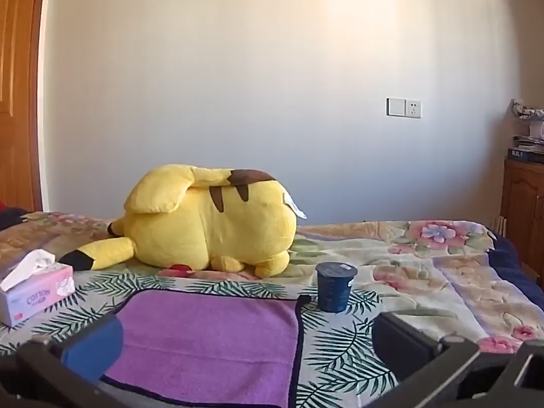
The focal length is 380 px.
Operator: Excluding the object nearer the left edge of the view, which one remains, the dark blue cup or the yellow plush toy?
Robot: The dark blue cup.
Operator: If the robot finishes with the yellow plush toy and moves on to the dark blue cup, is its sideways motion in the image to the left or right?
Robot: Right.
